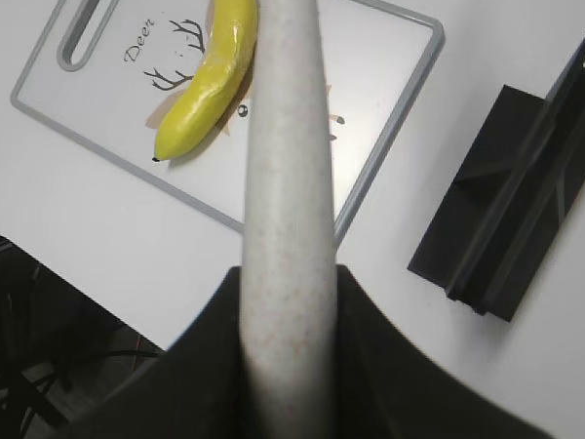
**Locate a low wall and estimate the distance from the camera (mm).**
no low wall in this image

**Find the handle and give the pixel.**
288,184

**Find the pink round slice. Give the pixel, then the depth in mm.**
no pink round slice visible

